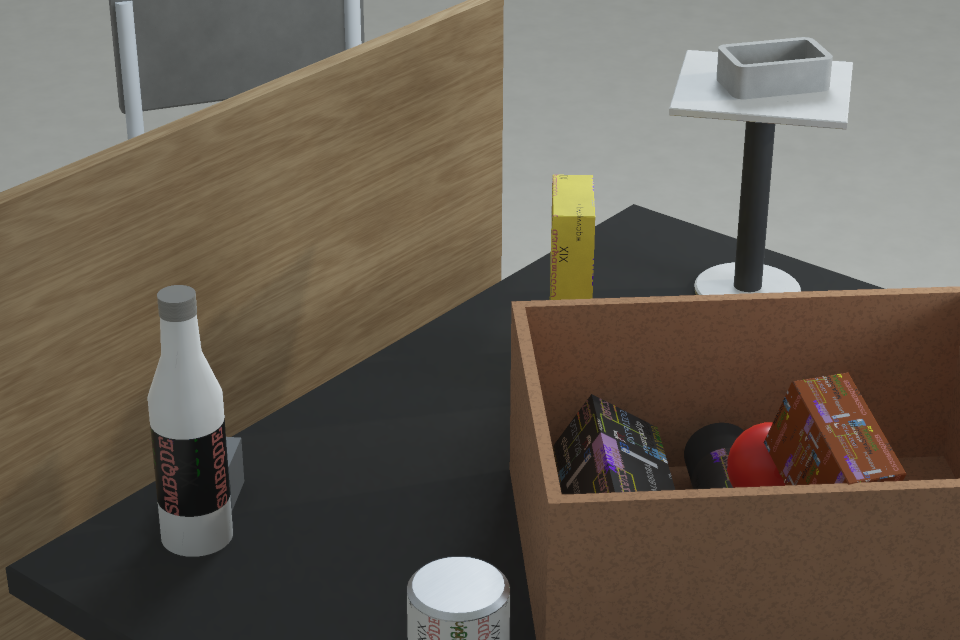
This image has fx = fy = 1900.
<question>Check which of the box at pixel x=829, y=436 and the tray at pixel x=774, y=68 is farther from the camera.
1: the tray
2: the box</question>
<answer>1</answer>
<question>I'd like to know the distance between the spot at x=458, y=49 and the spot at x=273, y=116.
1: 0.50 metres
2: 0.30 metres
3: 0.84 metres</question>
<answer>2</answer>
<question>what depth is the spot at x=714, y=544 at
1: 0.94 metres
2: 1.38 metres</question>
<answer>2</answer>
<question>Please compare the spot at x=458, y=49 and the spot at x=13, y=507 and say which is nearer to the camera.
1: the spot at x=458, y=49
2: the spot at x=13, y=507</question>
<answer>2</answer>
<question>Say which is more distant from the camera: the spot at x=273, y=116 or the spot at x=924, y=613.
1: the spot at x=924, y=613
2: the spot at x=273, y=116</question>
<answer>2</answer>
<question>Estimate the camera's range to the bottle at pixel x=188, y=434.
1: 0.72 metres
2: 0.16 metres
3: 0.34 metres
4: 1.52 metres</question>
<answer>4</answer>
